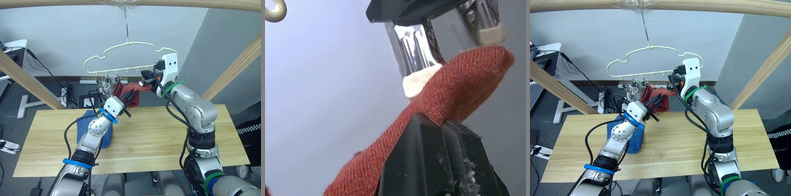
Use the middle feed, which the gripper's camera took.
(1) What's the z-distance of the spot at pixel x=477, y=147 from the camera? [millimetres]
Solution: The depth is 73 millimetres.
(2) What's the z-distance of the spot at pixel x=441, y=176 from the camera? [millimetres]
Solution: The depth is 64 millimetres.
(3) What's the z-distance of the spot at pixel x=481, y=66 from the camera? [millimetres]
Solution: The depth is 105 millimetres.
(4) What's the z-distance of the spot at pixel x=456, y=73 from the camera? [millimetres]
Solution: The depth is 106 millimetres.
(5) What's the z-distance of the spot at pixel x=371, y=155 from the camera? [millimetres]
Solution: The depth is 102 millimetres.
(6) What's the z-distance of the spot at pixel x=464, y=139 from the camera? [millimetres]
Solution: The depth is 75 millimetres.
